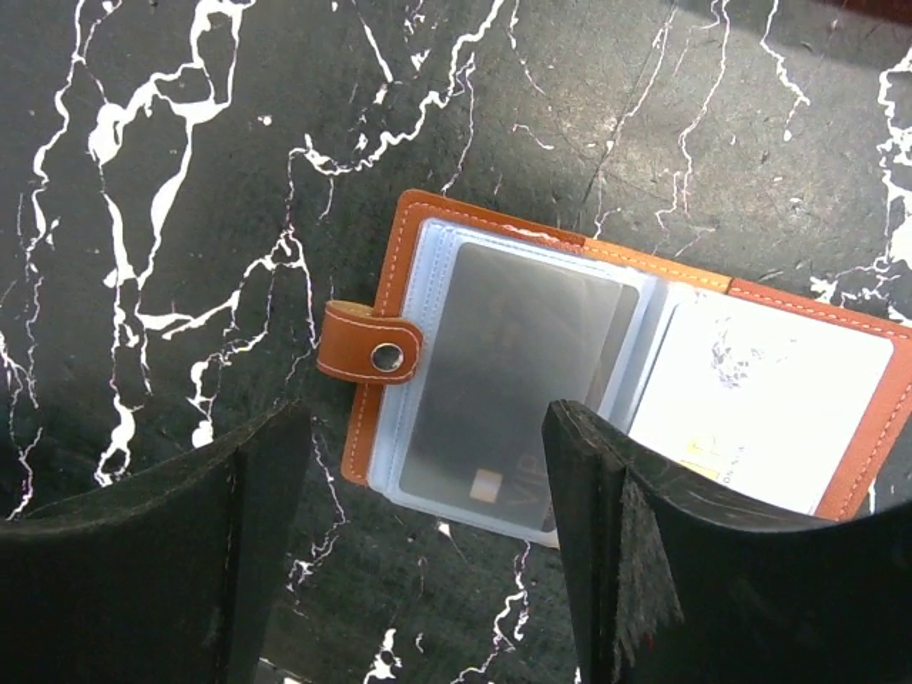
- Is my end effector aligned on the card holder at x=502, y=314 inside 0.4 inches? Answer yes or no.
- no
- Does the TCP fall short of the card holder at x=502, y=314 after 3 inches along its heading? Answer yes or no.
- no
